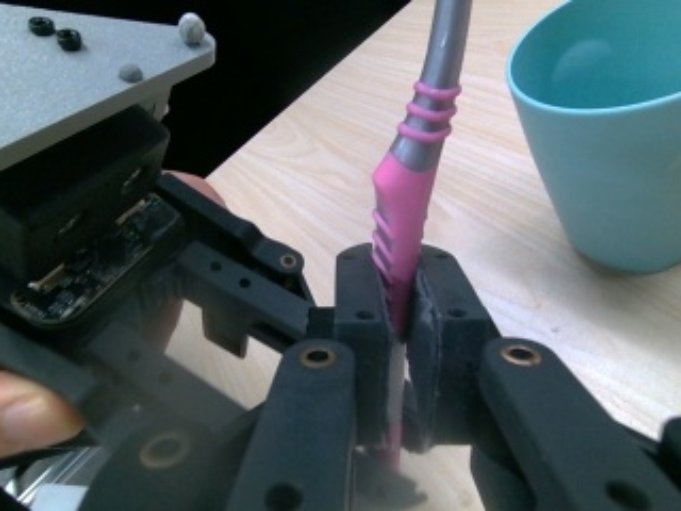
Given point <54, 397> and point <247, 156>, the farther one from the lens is point <247, 156>.
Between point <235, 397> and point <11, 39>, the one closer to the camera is point <11, 39>.
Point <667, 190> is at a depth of 16.3 cm.
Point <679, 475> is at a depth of 6.1 cm.
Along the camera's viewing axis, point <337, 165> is 39.2 cm out.
